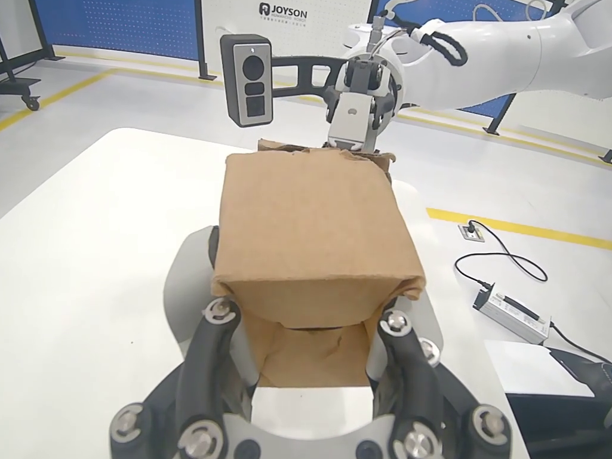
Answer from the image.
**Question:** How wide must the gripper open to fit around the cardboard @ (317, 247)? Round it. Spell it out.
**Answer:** three inches

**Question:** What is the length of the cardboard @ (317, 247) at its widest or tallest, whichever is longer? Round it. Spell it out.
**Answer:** four inches

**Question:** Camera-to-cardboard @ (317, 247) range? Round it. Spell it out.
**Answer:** four inches

